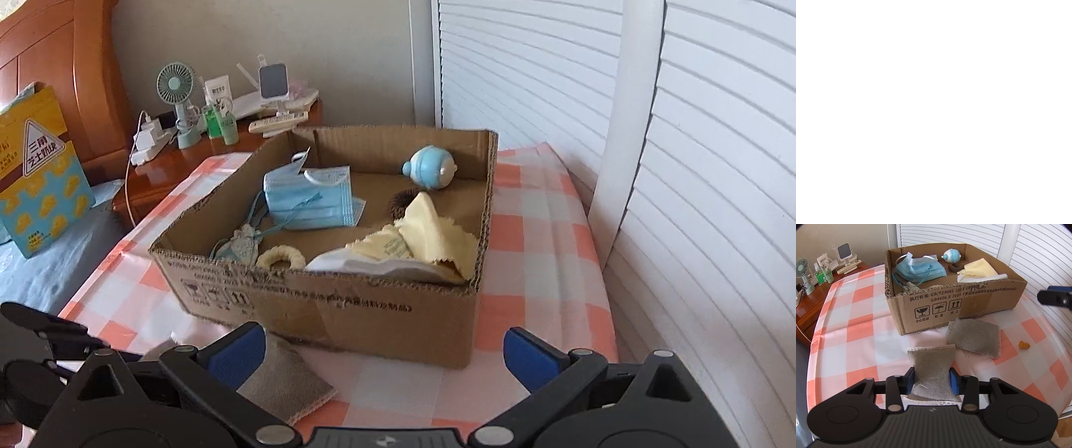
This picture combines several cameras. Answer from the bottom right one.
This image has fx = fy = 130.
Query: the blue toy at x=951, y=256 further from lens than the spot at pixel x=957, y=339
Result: Yes.
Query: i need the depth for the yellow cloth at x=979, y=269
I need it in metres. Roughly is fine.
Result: 0.25 m.
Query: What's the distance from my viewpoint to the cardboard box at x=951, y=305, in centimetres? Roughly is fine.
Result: 18 cm.
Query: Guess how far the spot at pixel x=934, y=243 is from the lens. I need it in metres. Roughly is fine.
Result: 0.30 m.
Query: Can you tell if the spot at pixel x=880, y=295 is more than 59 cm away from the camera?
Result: No.
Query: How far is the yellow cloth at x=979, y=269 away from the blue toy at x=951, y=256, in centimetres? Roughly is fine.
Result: 11 cm.
